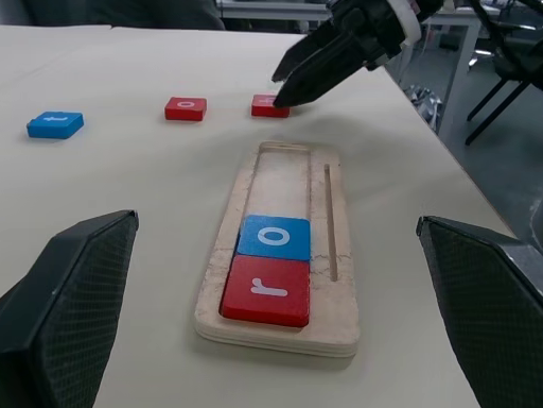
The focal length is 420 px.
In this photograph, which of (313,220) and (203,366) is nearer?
(203,366)

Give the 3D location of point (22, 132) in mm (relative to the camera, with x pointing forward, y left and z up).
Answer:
(297, 184, 53)

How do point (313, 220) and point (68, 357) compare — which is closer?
point (68, 357)

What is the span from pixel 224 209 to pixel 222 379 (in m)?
0.101

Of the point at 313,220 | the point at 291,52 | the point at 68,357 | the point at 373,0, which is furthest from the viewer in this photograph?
the point at 291,52

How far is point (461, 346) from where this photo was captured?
0.280 ft

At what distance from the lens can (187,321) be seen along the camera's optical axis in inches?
5.96

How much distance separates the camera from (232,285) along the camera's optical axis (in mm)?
151

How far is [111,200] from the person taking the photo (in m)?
0.220

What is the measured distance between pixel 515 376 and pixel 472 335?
0.013m

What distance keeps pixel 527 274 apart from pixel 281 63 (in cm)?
32.5

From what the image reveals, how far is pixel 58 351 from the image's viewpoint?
0.060 metres

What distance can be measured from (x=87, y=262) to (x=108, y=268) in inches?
0.43

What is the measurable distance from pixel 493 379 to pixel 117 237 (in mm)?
76

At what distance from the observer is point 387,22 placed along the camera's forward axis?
26.7 cm

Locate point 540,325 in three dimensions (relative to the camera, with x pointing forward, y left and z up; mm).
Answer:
(64, -40, -18)

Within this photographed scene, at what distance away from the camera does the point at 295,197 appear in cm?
22.0

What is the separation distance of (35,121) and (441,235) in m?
0.292

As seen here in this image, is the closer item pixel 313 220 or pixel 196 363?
pixel 196 363

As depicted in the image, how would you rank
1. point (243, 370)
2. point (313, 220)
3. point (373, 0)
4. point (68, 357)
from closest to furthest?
point (68, 357) < point (243, 370) < point (313, 220) < point (373, 0)

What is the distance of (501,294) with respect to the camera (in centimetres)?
7.2

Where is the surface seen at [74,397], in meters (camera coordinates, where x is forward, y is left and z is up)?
(0.064, 0.031, -0.031)

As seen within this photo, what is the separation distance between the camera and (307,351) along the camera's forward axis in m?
0.141
